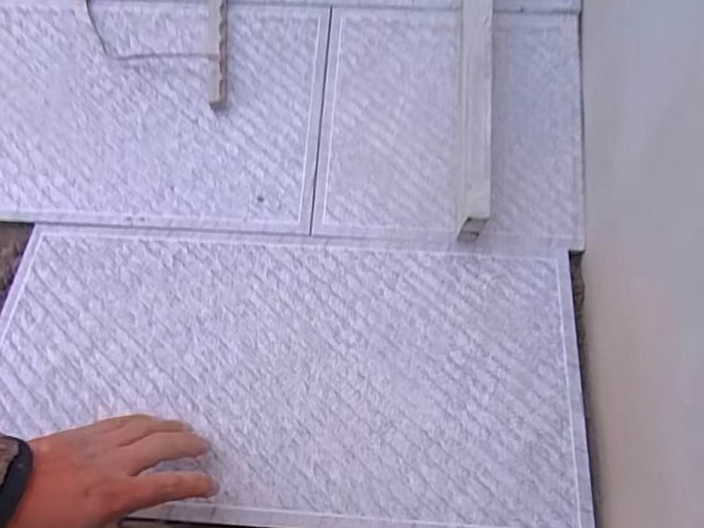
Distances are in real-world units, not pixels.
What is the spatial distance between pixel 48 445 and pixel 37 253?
28.2cm

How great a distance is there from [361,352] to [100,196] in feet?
1.146

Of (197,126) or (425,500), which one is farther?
(197,126)

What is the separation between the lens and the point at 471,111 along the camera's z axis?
0.588 meters

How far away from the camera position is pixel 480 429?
0.522 m

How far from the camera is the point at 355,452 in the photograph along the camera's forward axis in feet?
1.702

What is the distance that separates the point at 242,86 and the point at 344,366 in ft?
1.178

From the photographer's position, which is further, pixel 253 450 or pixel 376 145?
pixel 376 145

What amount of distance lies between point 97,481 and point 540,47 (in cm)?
64.5

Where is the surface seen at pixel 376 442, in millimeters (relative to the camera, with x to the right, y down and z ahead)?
(24, 168, 522)

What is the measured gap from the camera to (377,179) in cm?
64.8

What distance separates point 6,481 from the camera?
373mm

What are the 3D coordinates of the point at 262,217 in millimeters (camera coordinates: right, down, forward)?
(-99, -51, 638)

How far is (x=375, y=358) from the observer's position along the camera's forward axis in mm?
560

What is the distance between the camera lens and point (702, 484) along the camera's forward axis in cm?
34.6

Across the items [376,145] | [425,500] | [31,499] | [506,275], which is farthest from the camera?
[376,145]

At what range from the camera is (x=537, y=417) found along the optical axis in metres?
0.526

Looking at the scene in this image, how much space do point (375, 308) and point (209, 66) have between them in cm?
34.6

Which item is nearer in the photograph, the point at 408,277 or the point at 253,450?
the point at 253,450

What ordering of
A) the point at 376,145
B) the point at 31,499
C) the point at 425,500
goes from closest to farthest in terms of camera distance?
the point at 31,499
the point at 425,500
the point at 376,145

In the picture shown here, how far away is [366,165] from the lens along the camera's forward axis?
65.5 cm

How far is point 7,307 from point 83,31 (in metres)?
0.345

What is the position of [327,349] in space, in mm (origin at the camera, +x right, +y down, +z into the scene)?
(-24, 87, 567)
